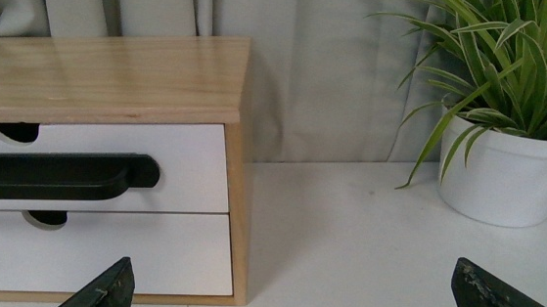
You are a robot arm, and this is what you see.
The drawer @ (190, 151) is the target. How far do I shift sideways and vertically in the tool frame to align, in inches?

left 2.2 in, then down 2.3 in

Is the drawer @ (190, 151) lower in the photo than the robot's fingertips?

no

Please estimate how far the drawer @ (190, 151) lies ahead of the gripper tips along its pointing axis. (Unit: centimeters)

roughly 19.0 cm

